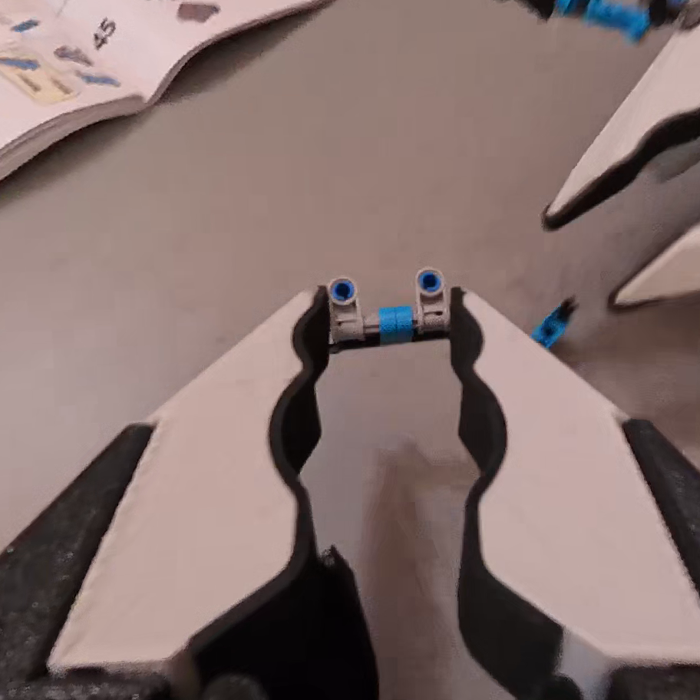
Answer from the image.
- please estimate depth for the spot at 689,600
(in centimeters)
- 6.5 cm
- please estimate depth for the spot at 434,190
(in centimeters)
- 25.6 cm
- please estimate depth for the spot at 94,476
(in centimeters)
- 8.7 cm
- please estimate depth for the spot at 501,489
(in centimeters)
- 8.0 cm
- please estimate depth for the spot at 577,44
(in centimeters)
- 31.2 cm
